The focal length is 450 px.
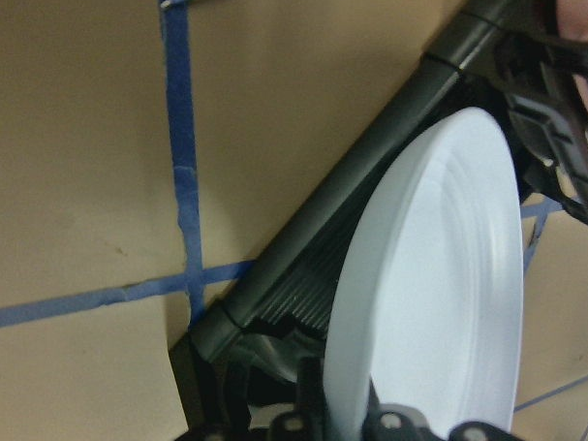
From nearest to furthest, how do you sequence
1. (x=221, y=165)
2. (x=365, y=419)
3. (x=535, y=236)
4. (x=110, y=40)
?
(x=365, y=419) < (x=110, y=40) < (x=221, y=165) < (x=535, y=236)

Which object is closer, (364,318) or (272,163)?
(364,318)

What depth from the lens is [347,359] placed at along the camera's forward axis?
12.2 centimetres

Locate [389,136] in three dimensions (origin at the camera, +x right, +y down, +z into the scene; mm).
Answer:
(46, -40, 215)

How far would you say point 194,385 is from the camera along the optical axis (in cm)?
22.8

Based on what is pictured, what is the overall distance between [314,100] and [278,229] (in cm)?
6.9

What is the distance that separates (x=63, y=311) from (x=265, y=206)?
0.352 ft

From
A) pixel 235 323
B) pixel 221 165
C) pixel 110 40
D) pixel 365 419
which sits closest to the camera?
pixel 365 419

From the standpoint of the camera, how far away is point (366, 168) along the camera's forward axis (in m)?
0.22

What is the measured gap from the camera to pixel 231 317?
233mm

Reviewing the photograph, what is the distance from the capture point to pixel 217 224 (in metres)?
0.22

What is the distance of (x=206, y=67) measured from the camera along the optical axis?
0.18m

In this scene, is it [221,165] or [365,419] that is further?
[221,165]

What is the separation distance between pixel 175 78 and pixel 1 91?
2.40 inches

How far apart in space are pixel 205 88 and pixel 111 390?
17.2 cm

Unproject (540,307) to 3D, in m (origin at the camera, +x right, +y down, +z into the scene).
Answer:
(0.221, 0.078, 0.403)

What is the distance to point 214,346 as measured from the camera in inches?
9.09

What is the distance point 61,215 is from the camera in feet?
0.63

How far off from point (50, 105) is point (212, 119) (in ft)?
0.20

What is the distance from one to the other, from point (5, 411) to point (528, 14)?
314 mm

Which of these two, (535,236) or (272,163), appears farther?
(535,236)

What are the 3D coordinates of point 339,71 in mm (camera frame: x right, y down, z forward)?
(21, -69, 209)

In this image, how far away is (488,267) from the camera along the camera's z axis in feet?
0.83
